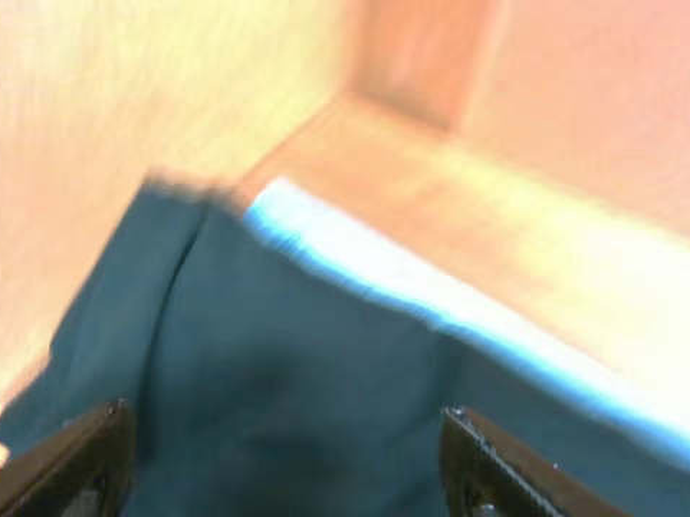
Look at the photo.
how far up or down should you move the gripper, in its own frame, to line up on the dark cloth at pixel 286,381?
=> down by 12 centimetres
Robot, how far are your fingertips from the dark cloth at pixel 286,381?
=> 19 centimetres
